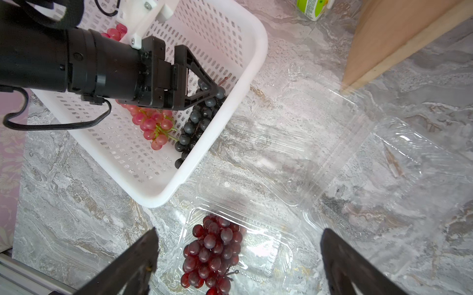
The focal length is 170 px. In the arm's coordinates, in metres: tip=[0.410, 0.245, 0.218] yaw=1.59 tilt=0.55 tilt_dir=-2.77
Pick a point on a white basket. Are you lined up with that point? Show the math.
White basket: at (224, 35)
Going straight down, the gripper lands at: (261, 181)
Offset right in the image ≈ -0.050 m
Offset up in the image ≈ 0.210 m
Image right, in the arm's axes = (cos(yaw), sin(yaw)) = (cos(1.59), sin(1.59)) = (-0.019, 1.000)
Image up, in the arm's axes = (-sin(yaw), cos(yaw)) = (-1.000, -0.019)
Move = offset right × image right + offset up × image up = -0.050 × (-0.019, 1.000) + 0.210 × (-1.000, -0.019) = (-0.209, -0.054) m
Goal = tip + move = (0.410, 0.245) + (-0.209, -0.054) = (0.201, 0.191) m
Length of the move = √((-0.209)² + (-0.054)²) = 0.216 m
Lined up (within 0.02 m)? 0.216 ≥ 0.02, so no
